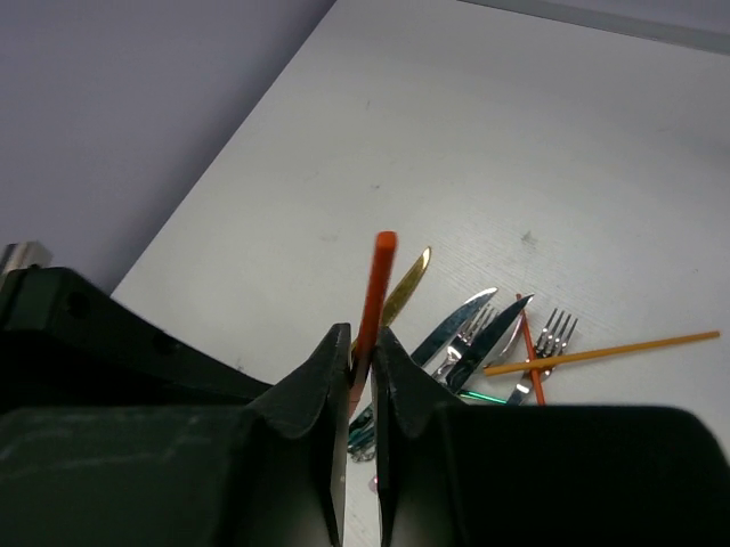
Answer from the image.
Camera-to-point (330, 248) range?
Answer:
21.5 in
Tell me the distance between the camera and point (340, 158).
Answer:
23.3 in
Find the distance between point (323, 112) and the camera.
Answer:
25.0 in
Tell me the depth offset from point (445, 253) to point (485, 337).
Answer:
-2.8 in
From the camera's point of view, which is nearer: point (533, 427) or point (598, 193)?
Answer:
point (533, 427)
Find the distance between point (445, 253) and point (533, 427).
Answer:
18.0 in
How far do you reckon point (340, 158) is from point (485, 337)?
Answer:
12.2 in
